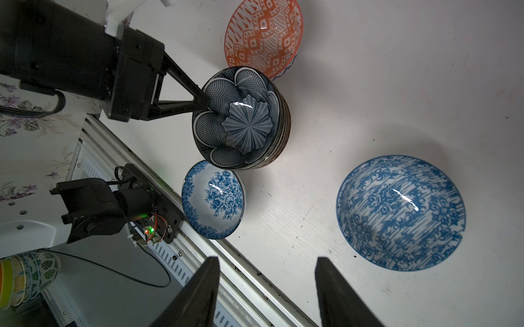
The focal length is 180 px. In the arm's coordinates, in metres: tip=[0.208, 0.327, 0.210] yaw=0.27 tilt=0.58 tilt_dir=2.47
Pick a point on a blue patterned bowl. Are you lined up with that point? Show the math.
Blue patterned bowl: pixel (401, 211)
Where the gripper would land: (311, 198)
Gap right in the image ≈ 0.114 m
Gap up in the image ≈ -0.006 m
Image right, in the arm's axes = (cos(yaw), sin(yaw)) = (cos(0.27), sin(0.27)) = (0.964, 0.267)
Image up, in the arm's axes = (-sin(yaw), cos(yaw)) = (-0.267, 0.964)
Move = gap right · image right + gap up · image up = 0.114 · (0.964, 0.267) + (-0.006) · (-0.267, 0.964) = (0.111, 0.025) m
Goal = tip + move = (0.208, 0.327) + (0.111, 0.025) = (0.319, 0.352) m
Length of the move = √(0.111² + 0.025²) = 0.114 m
Lined up (within 0.02 m)? 0.114 ≥ 0.02, so no
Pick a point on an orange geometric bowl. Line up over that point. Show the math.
Orange geometric bowl: pixel (264, 30)
Where the gripper would land: (311, 198)
Gap right in the image ≈ -0.071 m
Gap up in the image ≈ 0.248 m
Image right, in the arm's axes = (cos(yaw), sin(yaw)) = (cos(0.27), sin(0.27)) = (0.964, 0.267)
Image up, in the arm's axes = (-sin(yaw), cos(yaw)) = (-0.267, 0.964)
Move = gap right · image right + gap up · image up = -0.071 · (0.964, 0.267) + 0.248 · (-0.267, 0.964) = (-0.135, 0.220) m
Goal = tip + move = (0.208, 0.327) + (-0.135, 0.220) = (0.073, 0.547) m
Length of the move = √((-0.135)² + 0.220²) = 0.258 m
Lined up already (within 0.02 m)? 0.258 ≥ 0.02, so no
